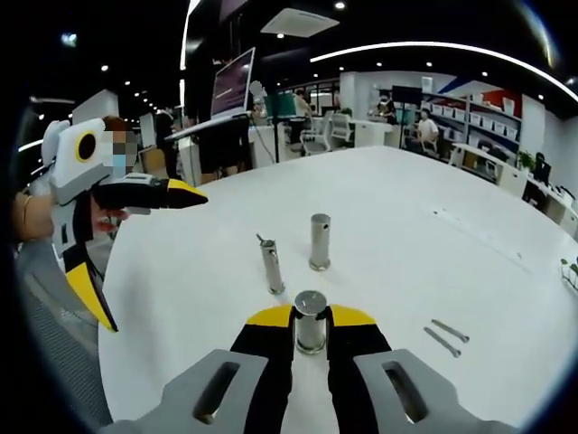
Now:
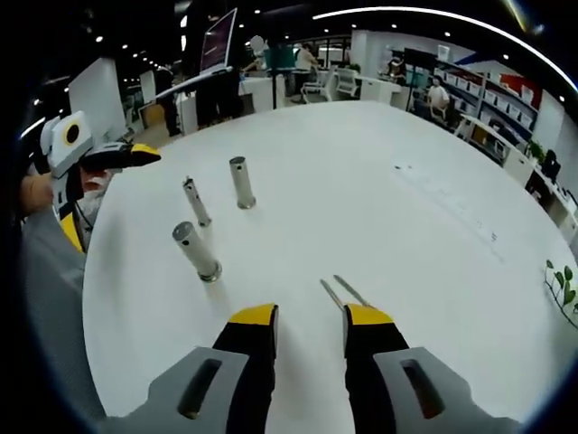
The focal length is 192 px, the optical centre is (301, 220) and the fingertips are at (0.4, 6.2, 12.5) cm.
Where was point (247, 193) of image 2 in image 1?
[323, 255]
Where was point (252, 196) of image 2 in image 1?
[327, 258]
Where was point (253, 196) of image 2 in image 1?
[328, 258]
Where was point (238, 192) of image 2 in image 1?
[314, 251]
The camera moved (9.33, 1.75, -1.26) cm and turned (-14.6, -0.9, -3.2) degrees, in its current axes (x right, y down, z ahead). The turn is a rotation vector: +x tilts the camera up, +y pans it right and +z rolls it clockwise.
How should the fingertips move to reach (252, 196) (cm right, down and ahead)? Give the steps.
Same point in image 1: (327, 258)
Lens distortion: small
With the camera's turn undone = (327, 258) rotated by (14.6, 0.9, 3.2) degrees = (329, 210)
Parallax in x = 329 − 252 = 77 px
Pixels from centre = 329 − 301 = 28 px
Depth = (focal length × move right − pixels from centre × move ahead) ÷ parallax = (192 × 9.33 − 28 × (-1.26)) ÷ 77 = (1791.36 − (-35.28)) ÷ 77 = 1826.64 ÷ 77 = 23.7 cm
Right of the camera ≈ -6.3 cm
Down from the camera ≈ -3.1 cm
From the fingertips = (right, down, depth) − fingertips = (-6.3, -3.1, 23.7) − (0.4, 6.2, 12.5) = (-6.7, -9.3, 11.2) cm
Is that point where the fingertips would close? no
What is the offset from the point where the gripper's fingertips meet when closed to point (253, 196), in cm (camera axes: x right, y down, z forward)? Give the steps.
Same point in image 1: (328, 258)
Lens distortion: small
With the camera's turn undone = (328, 258) rotated by (14.6, 0.9, 3.2) degrees = (330, 210)
Parallax in x = 330 − 253 = 77 px
Pixels from centre = 330 − 301 = 29 px
Depth = (focal length × move right − pixels from centre × move ahead) ÷ parallax = (192 × 9.33 − 29 × (-1.26)) ÷ 77 = (1791.36 − (-36.54)) ÷ 77 = 1827.9 ÷ 77 = 23.7 cm
Right of the camera ≈ -6.1 cm
Down from the camera ≈ -3.1 cm
From the fingertips = (right, down, depth) − fingertips = (-6.1, -3.1, 23.7) − (0.4, 6.2, 12.5) = (-6.5, -9.3, 11.2) cm
Is that point where the fingertips would close? no
